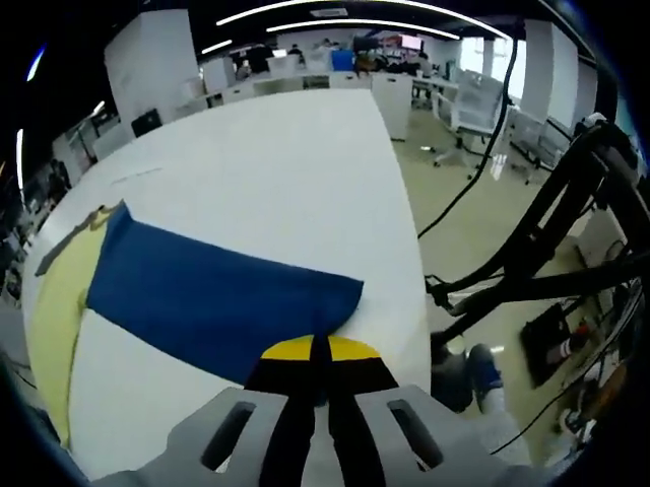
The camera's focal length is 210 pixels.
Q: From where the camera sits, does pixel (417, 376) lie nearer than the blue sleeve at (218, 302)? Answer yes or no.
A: yes
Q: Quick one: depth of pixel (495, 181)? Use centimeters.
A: 151.8
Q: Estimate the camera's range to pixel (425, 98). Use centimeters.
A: 346.3
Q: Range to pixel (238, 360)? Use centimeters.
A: 11.1
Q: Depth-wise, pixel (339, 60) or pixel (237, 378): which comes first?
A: pixel (237, 378)
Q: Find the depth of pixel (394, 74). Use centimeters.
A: 142.8
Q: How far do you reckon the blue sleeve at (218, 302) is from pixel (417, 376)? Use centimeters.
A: 13.8
